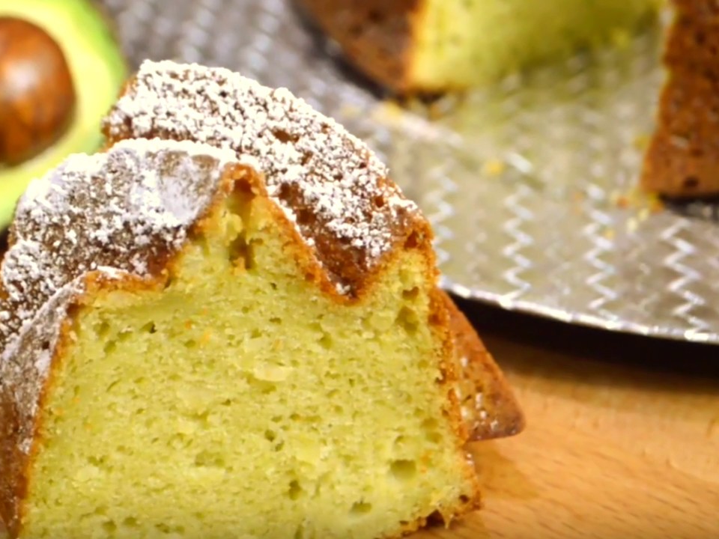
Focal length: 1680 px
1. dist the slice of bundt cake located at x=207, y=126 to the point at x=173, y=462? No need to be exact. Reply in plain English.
Straight-line distance, the slice of bundt cake located at x=207, y=126 to the point at x=173, y=462: 6 cm.
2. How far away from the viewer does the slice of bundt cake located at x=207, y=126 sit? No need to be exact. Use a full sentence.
The camera sees the slice of bundt cake located at x=207, y=126 at a depth of 29 cm.
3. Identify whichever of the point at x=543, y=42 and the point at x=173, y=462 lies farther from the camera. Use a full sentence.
Given the point at x=543, y=42 and the point at x=173, y=462, the farther one from the lens is the point at x=543, y=42.
